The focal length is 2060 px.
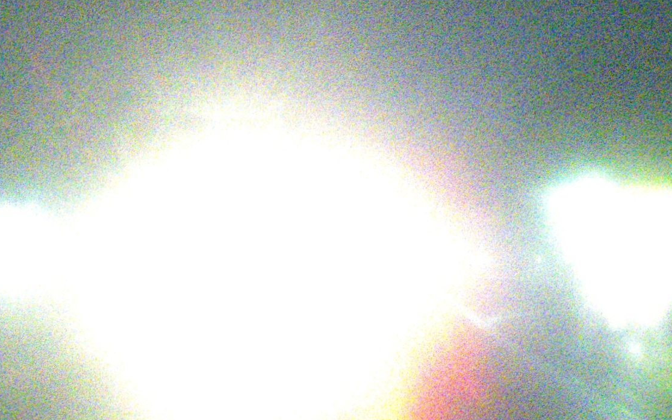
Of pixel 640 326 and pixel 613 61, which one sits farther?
pixel 613 61

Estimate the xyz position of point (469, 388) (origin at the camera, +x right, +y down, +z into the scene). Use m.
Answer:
(1.58, 2.10, 24.30)

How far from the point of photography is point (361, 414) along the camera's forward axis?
79.9 ft

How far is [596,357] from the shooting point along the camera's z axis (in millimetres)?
52610

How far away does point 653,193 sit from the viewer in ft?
189

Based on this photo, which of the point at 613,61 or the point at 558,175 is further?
the point at 558,175

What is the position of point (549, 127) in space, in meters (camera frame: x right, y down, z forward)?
(6.86, -2.63, 66.34)

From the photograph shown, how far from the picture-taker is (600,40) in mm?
57654

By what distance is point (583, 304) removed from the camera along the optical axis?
52800 millimetres

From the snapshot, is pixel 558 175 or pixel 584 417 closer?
pixel 584 417

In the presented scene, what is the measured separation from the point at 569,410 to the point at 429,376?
1137 inches

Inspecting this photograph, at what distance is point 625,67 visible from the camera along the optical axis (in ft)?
189

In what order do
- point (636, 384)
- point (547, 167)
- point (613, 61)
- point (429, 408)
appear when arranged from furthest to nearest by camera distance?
point (547, 167), point (613, 61), point (636, 384), point (429, 408)

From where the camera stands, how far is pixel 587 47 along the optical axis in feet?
189

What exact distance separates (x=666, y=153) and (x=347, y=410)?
34548 mm

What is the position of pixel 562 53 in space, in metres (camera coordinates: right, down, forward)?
(6.32, -4.33, 57.70)

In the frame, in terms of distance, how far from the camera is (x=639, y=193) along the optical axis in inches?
2266

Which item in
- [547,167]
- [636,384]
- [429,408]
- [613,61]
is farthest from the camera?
[547,167]

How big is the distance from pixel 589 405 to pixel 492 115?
53.5 ft

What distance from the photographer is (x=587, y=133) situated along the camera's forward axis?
57.7m

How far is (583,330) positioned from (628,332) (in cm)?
113

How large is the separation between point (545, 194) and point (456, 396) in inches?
1674

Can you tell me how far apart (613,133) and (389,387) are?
34217 mm
